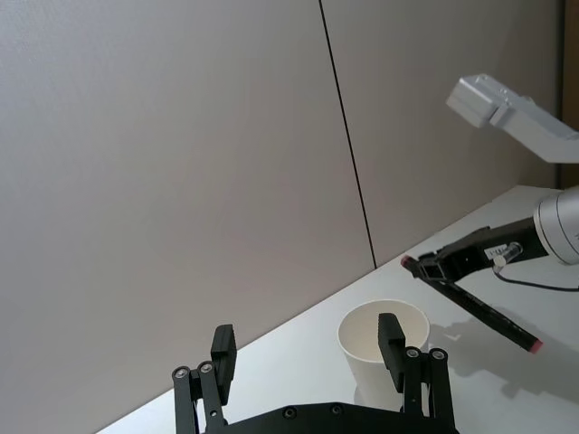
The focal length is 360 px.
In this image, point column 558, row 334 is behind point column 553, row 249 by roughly 167 mm.
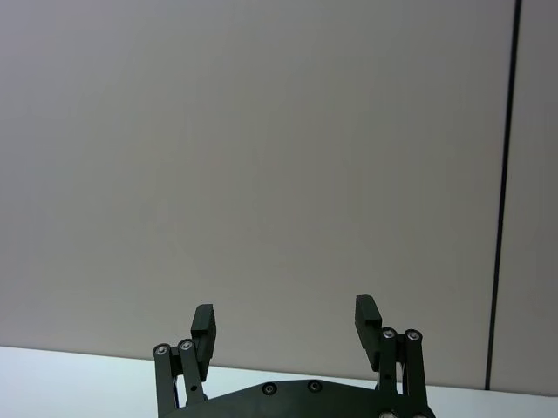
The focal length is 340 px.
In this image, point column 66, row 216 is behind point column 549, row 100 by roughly 162 mm.
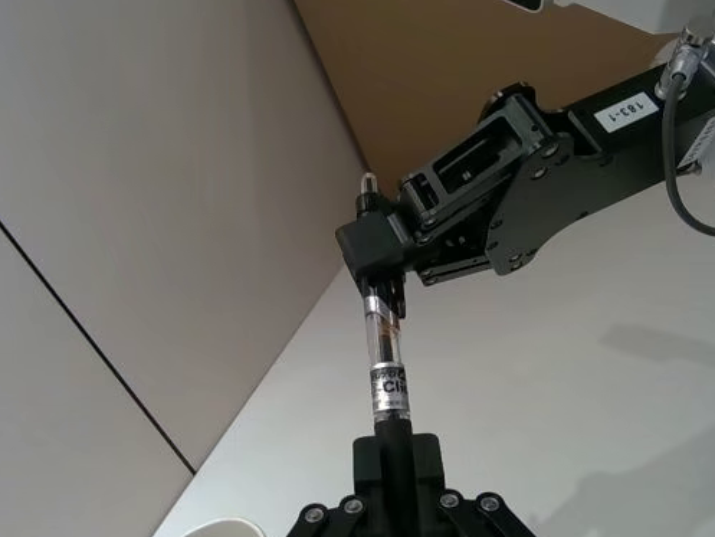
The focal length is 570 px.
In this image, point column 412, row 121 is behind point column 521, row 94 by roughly 683 mm.
